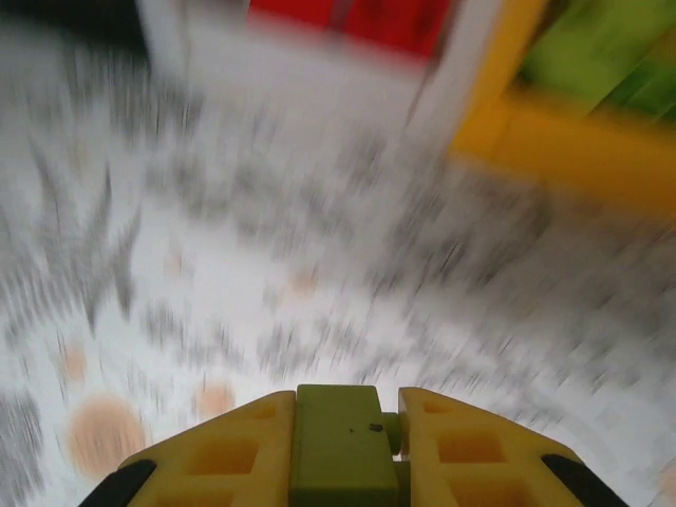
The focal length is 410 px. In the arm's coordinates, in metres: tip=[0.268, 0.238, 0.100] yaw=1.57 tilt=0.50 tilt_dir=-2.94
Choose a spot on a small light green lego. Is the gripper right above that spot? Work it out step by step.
Small light green lego: at (343, 444)
Where the gripper would land: (346, 410)
Gap right in the image ≈ 0.002 m
Gap up in the image ≈ 0.002 m
Image right, in the arm's axes = (cos(yaw), sin(yaw)) = (cos(1.57), sin(1.57)) = (0.001, 1.000)
Image up, in the arm's axes = (-sin(yaw), cos(yaw)) = (-1.000, 0.001)
Move = gap right × image right + gap up × image up = 0.002 × (0.001, 1.000) + 0.002 × (-1.000, 0.001) = (-0.002, 0.002) m
Goal = tip + move = (0.268, 0.238) + (-0.002, 0.002) = (0.266, 0.240) m
Distance to move = √((-0.002)² + 0.002²) = 0.003 m
Lined up (within 0.02 m)? 0.003 < 0.02, so yes
